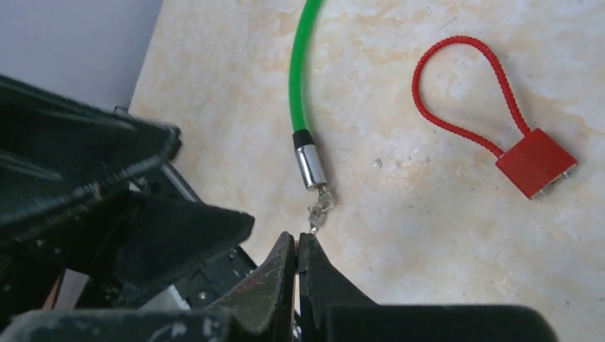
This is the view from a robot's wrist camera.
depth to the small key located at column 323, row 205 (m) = 0.344
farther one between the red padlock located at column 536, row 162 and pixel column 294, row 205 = pixel column 294, row 205
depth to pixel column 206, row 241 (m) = 0.182
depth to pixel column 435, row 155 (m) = 0.285
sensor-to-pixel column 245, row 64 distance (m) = 0.462
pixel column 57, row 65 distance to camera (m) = 0.626
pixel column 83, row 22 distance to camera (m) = 0.619
